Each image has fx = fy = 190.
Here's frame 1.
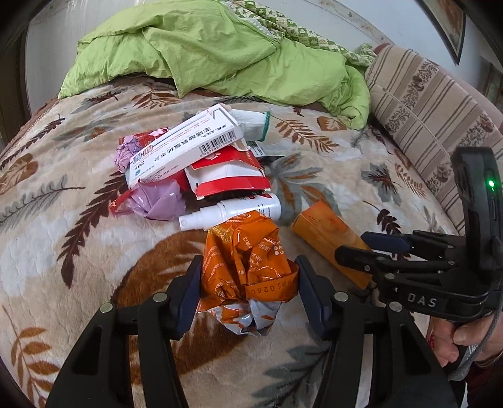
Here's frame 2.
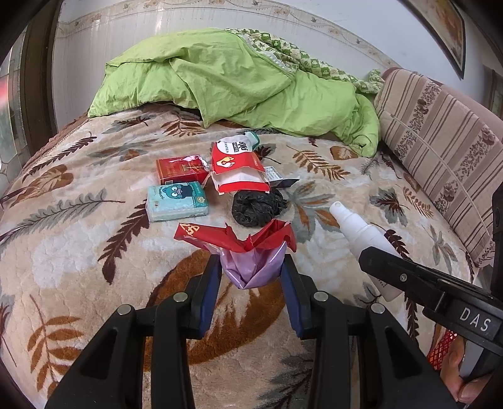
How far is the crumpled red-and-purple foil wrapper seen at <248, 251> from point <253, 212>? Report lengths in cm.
My estimate is 12.9 cm.
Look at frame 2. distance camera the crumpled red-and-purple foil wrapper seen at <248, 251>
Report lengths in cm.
I'd say 10.8 cm.
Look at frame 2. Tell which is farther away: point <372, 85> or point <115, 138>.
Point <372, 85>.
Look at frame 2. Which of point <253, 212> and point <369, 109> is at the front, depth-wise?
Point <253, 212> is closer.
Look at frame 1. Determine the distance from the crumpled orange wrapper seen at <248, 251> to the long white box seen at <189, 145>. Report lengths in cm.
10.7 cm or so.
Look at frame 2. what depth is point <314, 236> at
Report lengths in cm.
It's roughly 25.4 cm from the lens.
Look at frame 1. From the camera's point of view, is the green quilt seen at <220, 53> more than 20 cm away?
Yep.
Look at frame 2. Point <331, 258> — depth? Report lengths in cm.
Roughly 22.7 cm.
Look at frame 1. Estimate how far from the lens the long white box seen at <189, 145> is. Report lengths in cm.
Looks like 15.2 cm.
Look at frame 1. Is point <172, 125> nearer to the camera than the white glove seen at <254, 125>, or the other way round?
That's the white glove seen at <254, 125>.
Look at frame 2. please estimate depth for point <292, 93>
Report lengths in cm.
It's roughly 55.7 cm from the lens.
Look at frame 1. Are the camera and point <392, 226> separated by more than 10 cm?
Yep.
